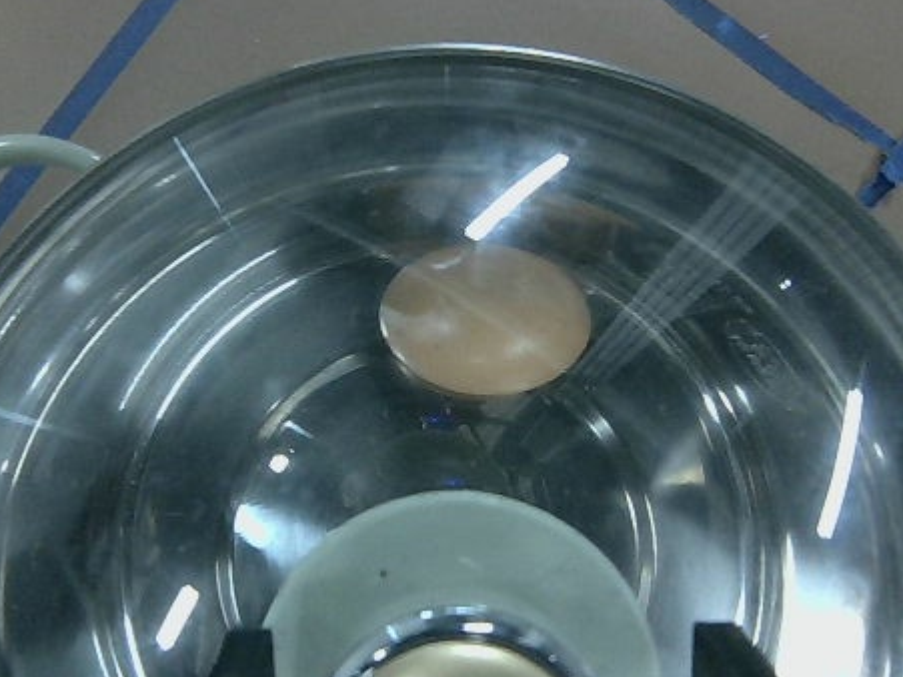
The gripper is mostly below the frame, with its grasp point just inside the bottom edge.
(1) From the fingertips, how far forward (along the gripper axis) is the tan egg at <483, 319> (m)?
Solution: Depth-wise, along the approach, the tan egg at <483, 319> lies in front of the fingers by 0.098 metres.
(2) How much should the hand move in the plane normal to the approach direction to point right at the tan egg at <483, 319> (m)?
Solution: The alignment correction needed for the tan egg at <483, 319> in the gripper's own frame is 0.008 metres to the right and 0.050 metres up.
